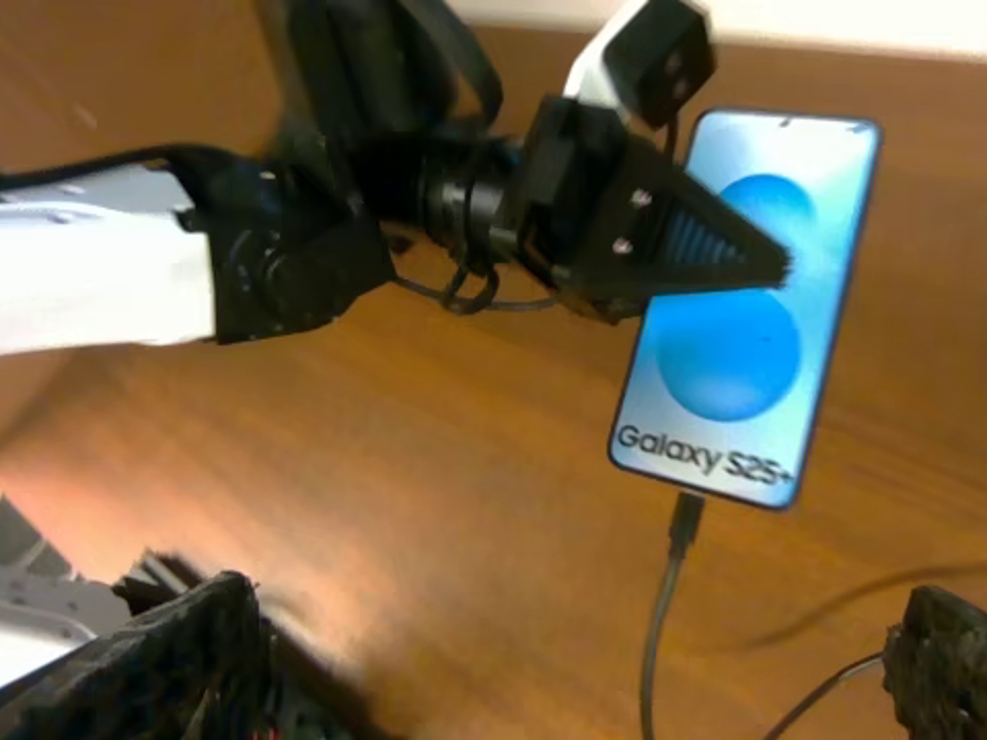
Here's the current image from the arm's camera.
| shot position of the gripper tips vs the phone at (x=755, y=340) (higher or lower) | lower |
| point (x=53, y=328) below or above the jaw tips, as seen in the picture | above |
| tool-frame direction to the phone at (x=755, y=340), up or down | down |
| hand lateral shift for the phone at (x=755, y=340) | right 6.6 centimeters |
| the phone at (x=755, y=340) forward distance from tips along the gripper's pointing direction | 17.0 centimeters |
